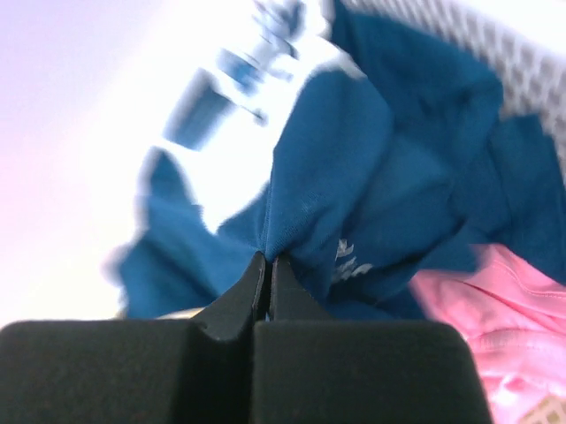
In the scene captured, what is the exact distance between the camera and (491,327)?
0.687 ft

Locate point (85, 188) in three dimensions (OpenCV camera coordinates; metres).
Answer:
(-0.169, -0.021, 0.291)

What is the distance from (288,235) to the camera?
5.39 inches

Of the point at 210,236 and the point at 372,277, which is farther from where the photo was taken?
the point at 210,236

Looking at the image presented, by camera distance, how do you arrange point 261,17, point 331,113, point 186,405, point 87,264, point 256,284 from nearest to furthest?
point 186,405, point 256,284, point 331,113, point 261,17, point 87,264

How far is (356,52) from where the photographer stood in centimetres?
22.9

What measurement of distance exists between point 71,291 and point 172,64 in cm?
27.7

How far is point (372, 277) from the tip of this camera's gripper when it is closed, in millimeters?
85

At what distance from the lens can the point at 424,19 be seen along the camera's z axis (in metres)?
0.201

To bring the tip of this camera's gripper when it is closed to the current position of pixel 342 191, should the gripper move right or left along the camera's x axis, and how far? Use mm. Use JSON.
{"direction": "right", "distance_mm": 31}

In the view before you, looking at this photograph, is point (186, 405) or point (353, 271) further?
point (353, 271)

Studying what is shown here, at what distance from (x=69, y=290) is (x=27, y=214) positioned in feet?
0.451

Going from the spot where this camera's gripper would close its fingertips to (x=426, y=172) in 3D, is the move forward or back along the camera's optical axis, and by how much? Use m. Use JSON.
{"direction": "forward", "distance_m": 0.035}

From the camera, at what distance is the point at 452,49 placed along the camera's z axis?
0.197 metres

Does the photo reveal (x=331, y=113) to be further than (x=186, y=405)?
Yes

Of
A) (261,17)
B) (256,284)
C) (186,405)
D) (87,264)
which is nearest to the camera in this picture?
(186,405)

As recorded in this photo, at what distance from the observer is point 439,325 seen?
0.034 meters

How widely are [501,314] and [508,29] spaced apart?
6.14 inches

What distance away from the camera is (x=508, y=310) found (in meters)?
0.204

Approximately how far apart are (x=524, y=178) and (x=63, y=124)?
0.981ft

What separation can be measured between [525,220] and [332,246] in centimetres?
13.5

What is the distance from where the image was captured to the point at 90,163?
0.905 feet

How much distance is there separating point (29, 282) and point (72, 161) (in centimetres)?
15.1

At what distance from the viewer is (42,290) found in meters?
0.350

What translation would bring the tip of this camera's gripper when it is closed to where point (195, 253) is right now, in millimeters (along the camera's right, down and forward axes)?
(-57, 8, 92)

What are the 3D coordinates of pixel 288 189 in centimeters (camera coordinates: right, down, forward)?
(0.1, -1.0, 14.0)

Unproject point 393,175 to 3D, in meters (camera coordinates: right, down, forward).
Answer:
(0.057, -0.020, 0.182)
